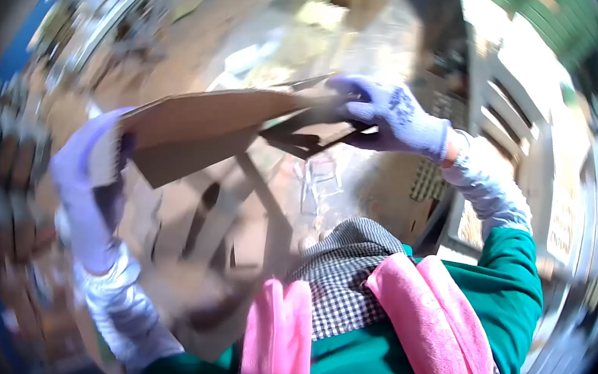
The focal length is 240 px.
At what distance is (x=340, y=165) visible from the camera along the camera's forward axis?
1494 millimetres

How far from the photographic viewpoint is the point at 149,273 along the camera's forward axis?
3.852 feet

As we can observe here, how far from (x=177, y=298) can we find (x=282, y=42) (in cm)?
171.5

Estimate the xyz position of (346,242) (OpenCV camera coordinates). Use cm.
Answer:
(15.1, 17.7, 72.5)

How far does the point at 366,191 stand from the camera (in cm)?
148.3

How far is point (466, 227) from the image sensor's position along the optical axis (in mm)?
587

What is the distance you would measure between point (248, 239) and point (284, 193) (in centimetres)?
36.2

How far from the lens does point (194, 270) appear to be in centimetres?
117.1

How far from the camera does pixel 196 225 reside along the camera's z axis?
120.8 cm

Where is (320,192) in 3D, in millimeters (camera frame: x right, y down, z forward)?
(136, 33, 1465)

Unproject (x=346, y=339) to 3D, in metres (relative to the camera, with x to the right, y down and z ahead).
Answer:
(0.058, 0.177, 0.228)

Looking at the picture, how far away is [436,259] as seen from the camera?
270mm

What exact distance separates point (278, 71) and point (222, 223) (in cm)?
98.1

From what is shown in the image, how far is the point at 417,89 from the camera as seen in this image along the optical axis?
149.2cm

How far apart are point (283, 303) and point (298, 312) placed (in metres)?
0.022

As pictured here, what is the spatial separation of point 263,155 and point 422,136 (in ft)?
2.524

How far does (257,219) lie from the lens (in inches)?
56.06
